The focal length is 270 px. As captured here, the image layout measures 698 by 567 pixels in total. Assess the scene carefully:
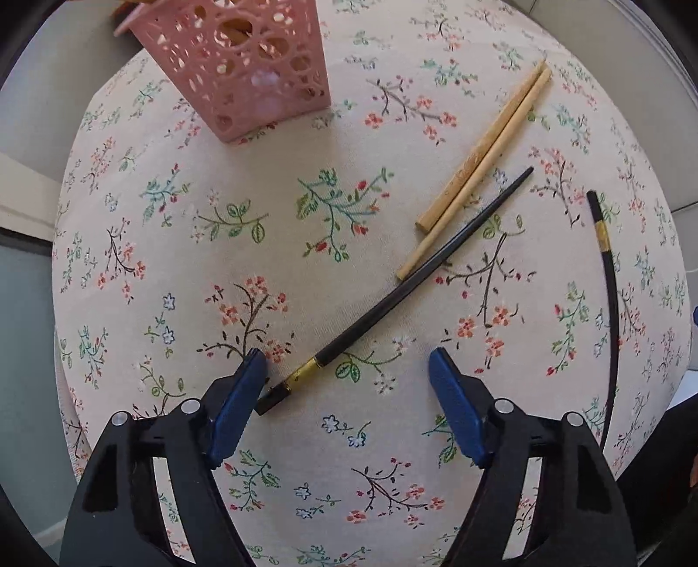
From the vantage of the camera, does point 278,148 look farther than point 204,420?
Yes

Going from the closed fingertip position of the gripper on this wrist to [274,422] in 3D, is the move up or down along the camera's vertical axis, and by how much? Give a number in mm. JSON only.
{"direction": "down", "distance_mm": 32}

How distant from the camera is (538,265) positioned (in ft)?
0.388

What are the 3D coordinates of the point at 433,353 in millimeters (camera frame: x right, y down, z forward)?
(37, 30, 112)

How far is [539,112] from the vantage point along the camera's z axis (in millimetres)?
127

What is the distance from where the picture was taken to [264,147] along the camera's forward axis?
5.07 inches

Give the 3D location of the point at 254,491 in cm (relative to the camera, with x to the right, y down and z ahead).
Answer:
(-5.3, 11.6, 11.2)

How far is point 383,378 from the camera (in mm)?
116

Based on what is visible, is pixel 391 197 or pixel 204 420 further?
pixel 391 197

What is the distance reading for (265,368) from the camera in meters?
0.115

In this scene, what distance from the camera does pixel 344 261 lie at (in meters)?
0.122

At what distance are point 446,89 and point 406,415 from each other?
190mm

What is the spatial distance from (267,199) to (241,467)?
143mm

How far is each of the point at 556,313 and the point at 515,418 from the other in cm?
8.5

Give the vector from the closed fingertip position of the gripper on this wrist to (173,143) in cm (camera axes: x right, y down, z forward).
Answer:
(-11.7, -13.0, 0.2)

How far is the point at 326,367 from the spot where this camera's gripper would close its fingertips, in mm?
16

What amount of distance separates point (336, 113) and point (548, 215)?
0.135 m

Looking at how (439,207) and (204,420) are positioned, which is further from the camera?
(439,207)

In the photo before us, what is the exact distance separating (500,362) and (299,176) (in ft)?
0.450

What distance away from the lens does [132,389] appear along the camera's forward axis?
11.9cm

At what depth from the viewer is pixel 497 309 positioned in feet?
0.385

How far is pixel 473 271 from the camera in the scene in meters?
0.119

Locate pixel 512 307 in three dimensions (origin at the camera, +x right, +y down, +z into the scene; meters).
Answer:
(0.082, 0.011, 0.117)

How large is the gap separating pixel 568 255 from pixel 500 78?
136 mm

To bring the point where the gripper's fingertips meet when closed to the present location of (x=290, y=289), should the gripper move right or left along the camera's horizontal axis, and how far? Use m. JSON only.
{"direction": "left", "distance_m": 0.027}
